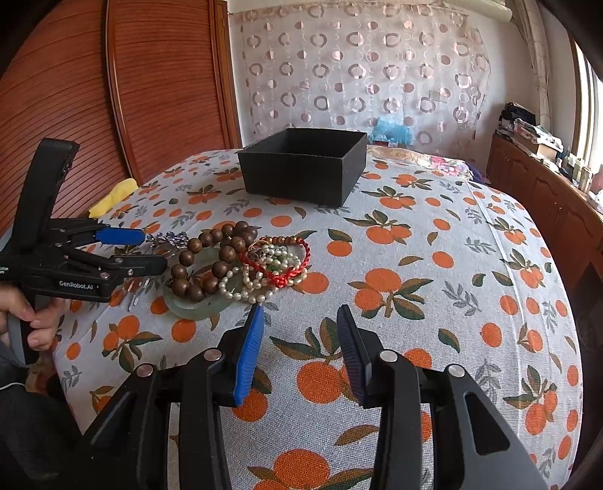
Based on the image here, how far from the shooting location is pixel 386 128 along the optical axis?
1723 mm

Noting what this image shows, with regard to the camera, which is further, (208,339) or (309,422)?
(208,339)

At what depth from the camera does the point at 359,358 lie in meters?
0.079

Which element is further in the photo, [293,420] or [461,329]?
[461,329]

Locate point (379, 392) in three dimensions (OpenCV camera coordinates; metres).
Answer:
(0.026, 0.046, 0.064)

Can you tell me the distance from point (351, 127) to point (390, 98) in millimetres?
473

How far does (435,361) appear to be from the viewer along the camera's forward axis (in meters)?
0.114

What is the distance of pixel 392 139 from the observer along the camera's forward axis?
167.3cm

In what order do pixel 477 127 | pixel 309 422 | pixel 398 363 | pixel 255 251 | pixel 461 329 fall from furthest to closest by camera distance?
1. pixel 477 127
2. pixel 255 251
3. pixel 461 329
4. pixel 309 422
5. pixel 398 363

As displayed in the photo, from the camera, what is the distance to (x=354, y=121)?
5.916 feet

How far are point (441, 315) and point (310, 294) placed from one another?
96 millimetres

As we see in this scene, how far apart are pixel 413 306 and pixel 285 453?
0.406 ft

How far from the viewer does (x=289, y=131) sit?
1.070 feet

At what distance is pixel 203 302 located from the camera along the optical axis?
0.162 m

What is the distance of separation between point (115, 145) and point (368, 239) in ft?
3.354

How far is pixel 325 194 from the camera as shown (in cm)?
23.9

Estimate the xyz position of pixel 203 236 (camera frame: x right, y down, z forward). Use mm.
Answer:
(-86, -16, 193)
